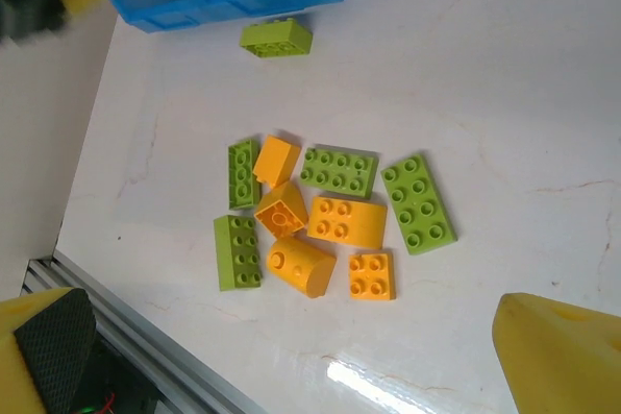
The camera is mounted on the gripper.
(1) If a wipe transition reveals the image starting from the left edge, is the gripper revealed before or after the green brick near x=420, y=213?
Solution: Before
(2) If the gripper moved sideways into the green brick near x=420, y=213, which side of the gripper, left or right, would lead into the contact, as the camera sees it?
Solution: Right
